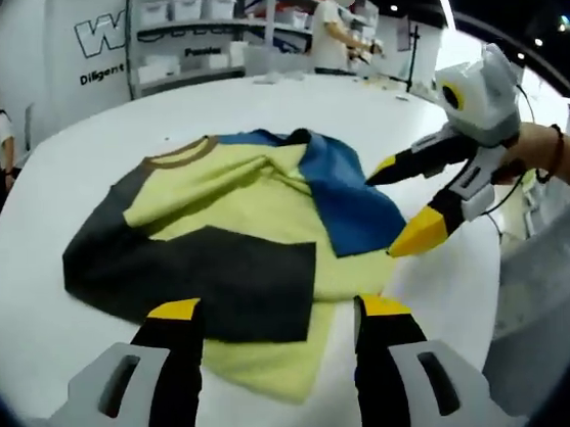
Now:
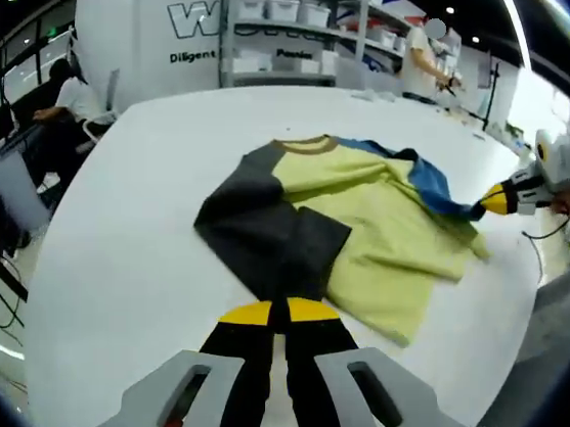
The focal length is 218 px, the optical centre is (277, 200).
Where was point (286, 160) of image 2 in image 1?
[150, 182]
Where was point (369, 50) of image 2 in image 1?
[280, 33]
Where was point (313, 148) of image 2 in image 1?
[186, 157]
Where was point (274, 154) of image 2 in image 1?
[142, 176]
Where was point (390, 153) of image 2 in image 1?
[281, 139]
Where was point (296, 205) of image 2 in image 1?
[152, 238]
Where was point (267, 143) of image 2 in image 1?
[139, 163]
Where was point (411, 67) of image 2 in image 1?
[325, 43]
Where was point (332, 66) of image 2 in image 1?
[241, 57]
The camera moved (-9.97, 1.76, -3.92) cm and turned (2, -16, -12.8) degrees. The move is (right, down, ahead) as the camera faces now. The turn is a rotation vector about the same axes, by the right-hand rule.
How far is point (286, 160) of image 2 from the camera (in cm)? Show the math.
Match in image 1: (150, 182)
Lens distortion: too large to triangulate
Estimated depth ~ 34.4 cm
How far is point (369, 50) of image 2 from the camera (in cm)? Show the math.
Match in image 1: (280, 33)
Lens distortion: too large to triangulate
Estimated depth ~ 258.3 cm
